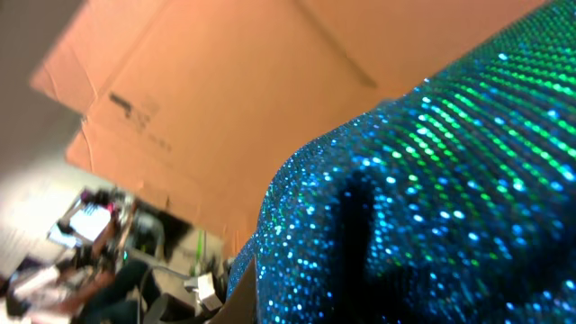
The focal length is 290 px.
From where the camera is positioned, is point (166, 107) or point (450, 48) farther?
point (166, 107)

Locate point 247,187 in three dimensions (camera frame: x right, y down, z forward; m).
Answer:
(-0.142, 0.099, 1.082)

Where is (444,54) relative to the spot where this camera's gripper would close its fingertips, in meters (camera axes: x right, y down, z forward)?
(0.322, -0.250, 0.492)

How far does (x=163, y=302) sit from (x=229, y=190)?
0.61 metres

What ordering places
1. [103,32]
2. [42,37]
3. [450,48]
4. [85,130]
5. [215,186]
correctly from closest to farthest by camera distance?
[450,48] → [103,32] → [85,130] → [215,186] → [42,37]

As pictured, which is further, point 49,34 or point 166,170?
point 49,34

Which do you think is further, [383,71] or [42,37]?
[42,37]

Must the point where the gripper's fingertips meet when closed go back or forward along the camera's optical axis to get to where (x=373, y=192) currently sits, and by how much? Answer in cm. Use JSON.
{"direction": "back", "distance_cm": 2.9}

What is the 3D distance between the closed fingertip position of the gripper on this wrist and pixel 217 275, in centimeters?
44.3

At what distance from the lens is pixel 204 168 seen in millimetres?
1007

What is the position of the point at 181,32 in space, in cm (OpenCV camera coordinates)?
(-29.3, -36.1, 81.8)

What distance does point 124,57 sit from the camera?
0.81 m

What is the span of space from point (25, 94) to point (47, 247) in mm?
1466

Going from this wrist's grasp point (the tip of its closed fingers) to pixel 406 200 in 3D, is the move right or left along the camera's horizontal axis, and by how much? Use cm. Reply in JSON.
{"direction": "right", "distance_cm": 2.6}

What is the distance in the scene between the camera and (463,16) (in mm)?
482

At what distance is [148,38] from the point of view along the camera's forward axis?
0.81 m

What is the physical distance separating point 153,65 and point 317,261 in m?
0.91

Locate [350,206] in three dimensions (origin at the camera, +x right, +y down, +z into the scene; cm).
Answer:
(1.5, 1.1, 6.7)

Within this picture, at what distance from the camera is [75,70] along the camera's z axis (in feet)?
2.62

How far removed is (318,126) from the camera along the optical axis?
1072 millimetres

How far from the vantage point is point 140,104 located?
2.855 ft

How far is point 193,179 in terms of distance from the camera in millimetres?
1009

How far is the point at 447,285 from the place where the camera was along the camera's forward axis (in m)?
0.06

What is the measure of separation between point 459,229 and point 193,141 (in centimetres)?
96.7

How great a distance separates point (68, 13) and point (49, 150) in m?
1.17

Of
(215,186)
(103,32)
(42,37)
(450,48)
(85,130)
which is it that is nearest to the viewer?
(450,48)

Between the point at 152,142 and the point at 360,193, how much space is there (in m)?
0.96
